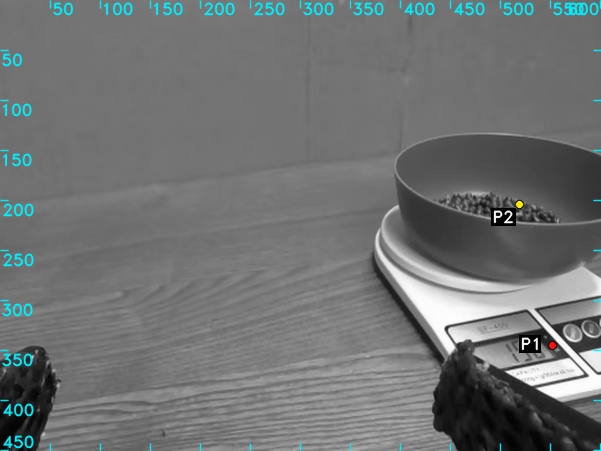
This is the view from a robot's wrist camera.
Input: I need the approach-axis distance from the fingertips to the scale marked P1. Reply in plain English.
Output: Only counting the approach direction, the scale marked P1 is forward of the fingertip plane by 13.8cm.
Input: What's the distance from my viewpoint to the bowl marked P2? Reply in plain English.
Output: Seen from the camera, the bowl marked P2 lies at a depth of 36.1cm.
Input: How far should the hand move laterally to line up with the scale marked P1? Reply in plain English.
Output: Lining my fingers up with the scale marked P1 takes a sideways move of 20.2cm to the right.
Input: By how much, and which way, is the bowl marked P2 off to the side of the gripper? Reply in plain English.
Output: Measured sideways from the fingers, the position of the bowl marked P2 is 23.8cm to the right.
